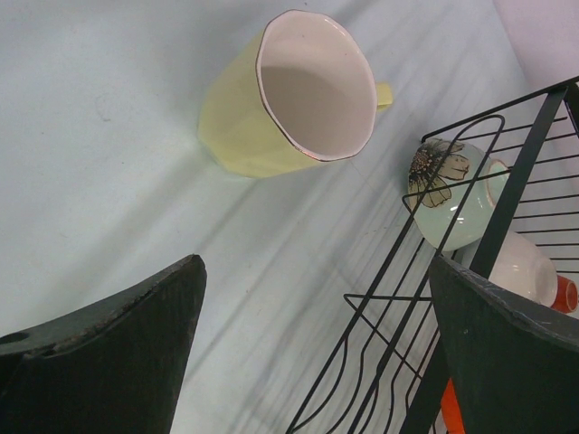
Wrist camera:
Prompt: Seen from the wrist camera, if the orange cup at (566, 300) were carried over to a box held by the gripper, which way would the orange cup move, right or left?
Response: left

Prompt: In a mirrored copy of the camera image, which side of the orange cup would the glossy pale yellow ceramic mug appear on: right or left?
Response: right

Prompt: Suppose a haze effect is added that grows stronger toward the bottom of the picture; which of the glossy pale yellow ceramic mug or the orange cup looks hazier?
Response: the orange cup

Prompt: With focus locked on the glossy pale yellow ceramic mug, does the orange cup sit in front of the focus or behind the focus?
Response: behind the focus

